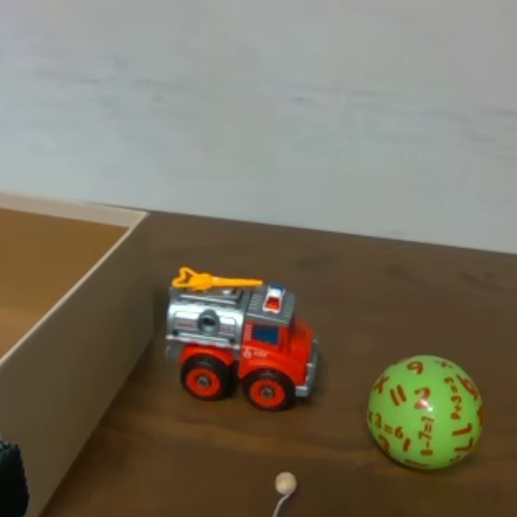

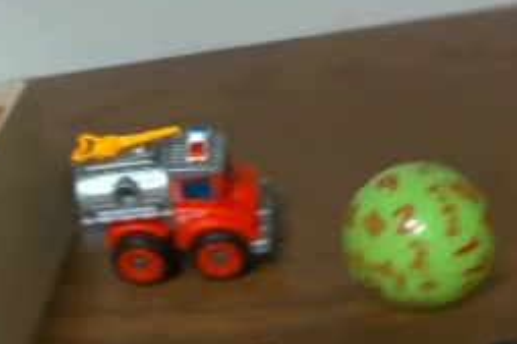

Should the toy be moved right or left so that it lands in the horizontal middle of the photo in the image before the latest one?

Left

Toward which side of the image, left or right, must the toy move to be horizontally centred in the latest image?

Right

